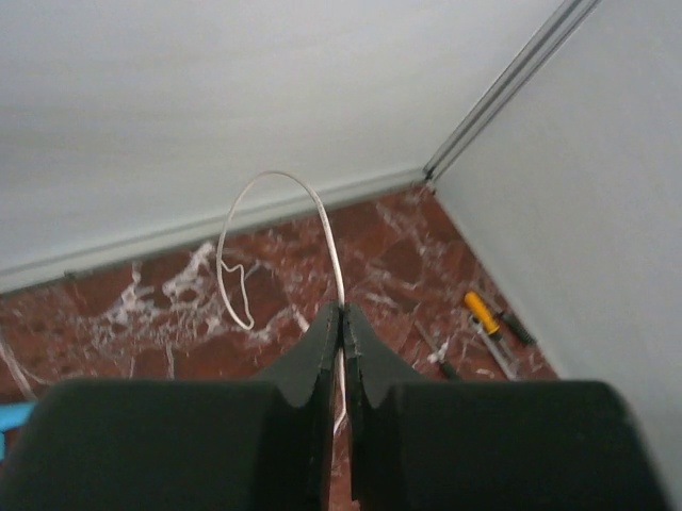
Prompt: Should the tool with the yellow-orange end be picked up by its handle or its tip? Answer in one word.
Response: Handle

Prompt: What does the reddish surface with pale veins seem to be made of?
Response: It seems to be made of polished marble or a similar stone.

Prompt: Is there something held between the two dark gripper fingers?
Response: Yes, a thin white cord.

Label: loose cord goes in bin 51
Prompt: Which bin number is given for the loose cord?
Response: Bin 51

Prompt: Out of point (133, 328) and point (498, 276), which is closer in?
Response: point (133, 328)

